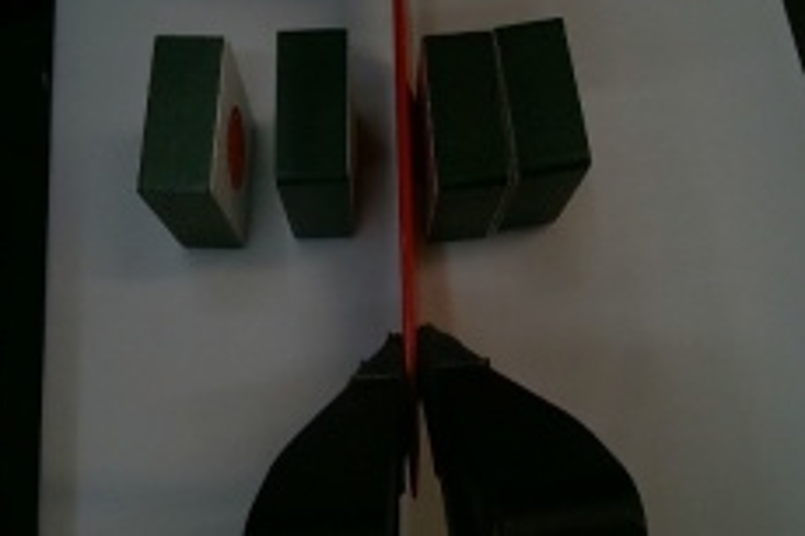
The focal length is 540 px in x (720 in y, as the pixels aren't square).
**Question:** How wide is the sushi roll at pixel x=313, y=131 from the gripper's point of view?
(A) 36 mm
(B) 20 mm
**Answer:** (B)

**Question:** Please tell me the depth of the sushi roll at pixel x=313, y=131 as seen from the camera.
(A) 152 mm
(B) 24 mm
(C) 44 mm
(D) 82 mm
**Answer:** (A)

